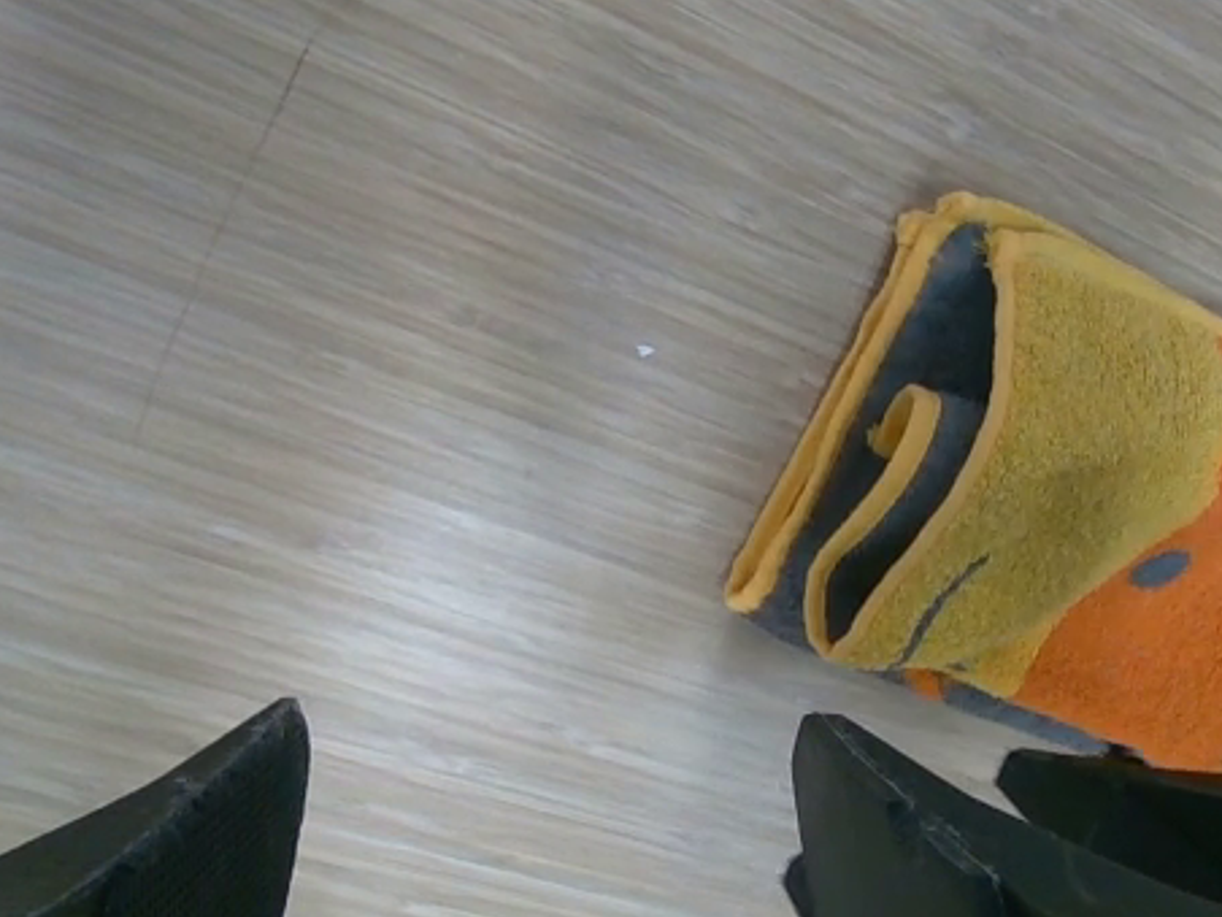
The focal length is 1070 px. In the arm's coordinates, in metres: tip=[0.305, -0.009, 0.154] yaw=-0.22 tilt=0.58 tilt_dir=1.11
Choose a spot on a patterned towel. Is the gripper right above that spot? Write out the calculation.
Patterned towel: at (1077, 509)
Where the gripper would land: (481, 501)
Error right in the image ≈ 0.144 m
Error up in the image ≈ 0.005 m
Image right, in the arm's axes = (cos(yaw), sin(yaw)) = (cos(-0.22), sin(-0.22)) = (0.976, -0.218)
Image up, in the arm's axes = (-sin(yaw), cos(yaw)) = (0.218, 0.976)
Move = error right × image right + error up × image up = 0.144 × (0.976, -0.218) + 0.005 × (0.218, 0.976) = (0.142, -0.027) m
Target = tip + move = (0.305, -0.009) + (0.142, -0.027) = (0.447, -0.036) m
Length of the move = √(0.142² + (-0.027)²) = 0.145 m
Lined up (within 0.02 m)? 0.145 ≥ 0.02, so no
